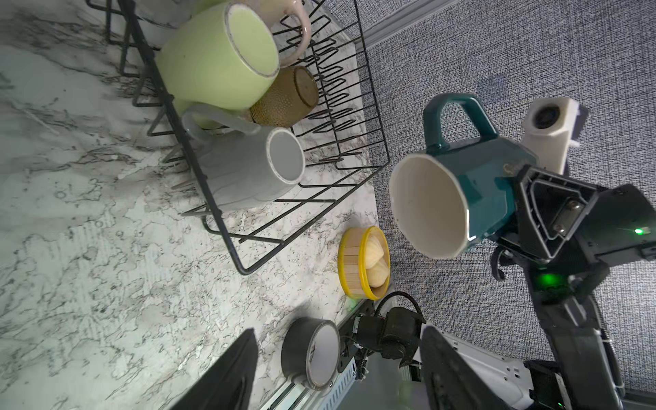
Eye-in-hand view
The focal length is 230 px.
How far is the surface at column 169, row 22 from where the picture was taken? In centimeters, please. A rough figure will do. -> 26
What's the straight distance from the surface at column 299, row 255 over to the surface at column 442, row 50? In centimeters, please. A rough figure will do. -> 68
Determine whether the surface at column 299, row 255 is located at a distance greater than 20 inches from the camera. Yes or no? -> no
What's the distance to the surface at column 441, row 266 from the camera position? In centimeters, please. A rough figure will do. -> 74
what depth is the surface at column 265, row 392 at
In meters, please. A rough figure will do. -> 0.32
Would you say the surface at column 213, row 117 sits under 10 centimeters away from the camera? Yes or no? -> no
